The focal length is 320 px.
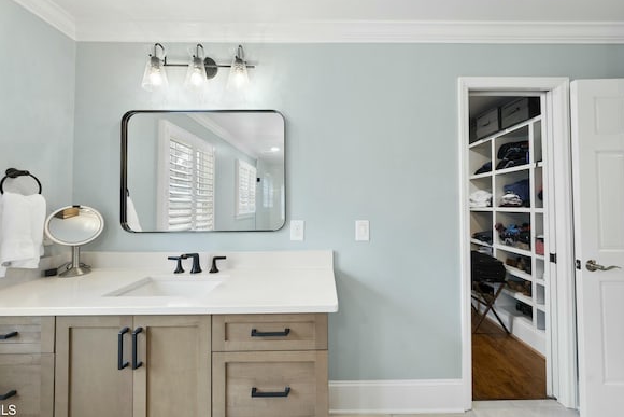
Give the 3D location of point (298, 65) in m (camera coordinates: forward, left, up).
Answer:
(1.98, 0.08, 0.89)

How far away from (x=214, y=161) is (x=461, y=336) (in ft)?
6.01

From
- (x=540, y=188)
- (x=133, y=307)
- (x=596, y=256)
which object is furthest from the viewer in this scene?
(x=540, y=188)

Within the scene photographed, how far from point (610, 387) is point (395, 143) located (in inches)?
71.7

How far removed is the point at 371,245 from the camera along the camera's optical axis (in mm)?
1969

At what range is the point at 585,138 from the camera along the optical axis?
1778 millimetres

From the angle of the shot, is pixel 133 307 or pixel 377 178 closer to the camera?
pixel 133 307

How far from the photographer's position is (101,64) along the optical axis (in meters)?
2.02

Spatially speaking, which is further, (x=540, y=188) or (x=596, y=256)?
(x=540, y=188)

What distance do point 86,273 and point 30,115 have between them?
35.3 inches

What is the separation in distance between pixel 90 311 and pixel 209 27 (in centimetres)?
166

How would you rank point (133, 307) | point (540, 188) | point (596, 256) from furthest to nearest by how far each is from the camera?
point (540, 188), point (596, 256), point (133, 307)

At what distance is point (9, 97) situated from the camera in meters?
1.67

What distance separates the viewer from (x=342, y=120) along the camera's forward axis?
1973 mm

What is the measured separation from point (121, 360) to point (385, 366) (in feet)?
4.59

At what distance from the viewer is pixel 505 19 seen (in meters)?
1.86

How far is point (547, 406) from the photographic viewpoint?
1.94m

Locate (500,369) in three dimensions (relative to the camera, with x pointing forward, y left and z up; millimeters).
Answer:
(2406, -1427, -1207)

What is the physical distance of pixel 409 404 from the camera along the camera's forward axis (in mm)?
1924

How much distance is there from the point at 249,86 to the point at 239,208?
2.47ft

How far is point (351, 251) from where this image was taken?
6.47ft

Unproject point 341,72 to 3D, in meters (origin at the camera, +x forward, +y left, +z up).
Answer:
(1.97, -0.19, 0.84)

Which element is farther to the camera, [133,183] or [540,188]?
[540,188]
